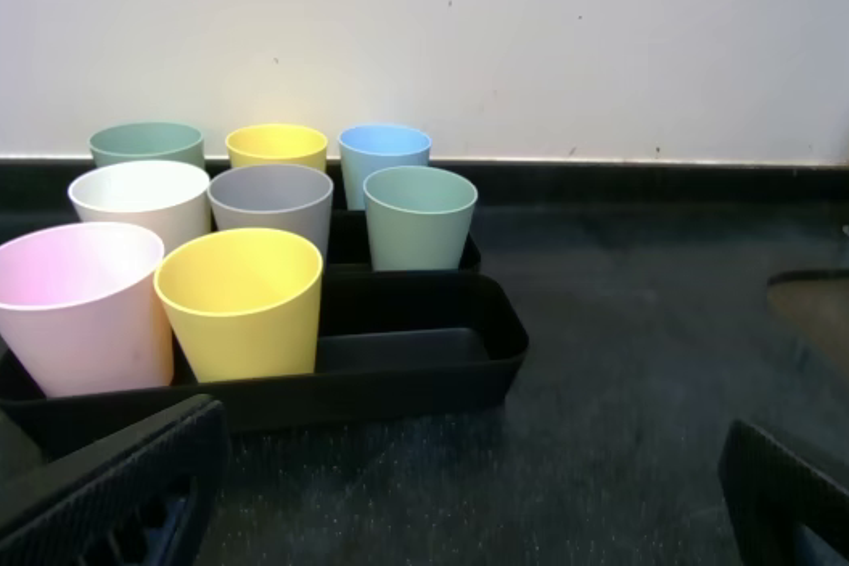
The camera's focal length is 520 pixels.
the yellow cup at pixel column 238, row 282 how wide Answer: 2.6 in.
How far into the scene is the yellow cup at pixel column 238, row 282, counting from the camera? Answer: 11.1 in.
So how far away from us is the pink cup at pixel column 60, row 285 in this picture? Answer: 10.2 in.
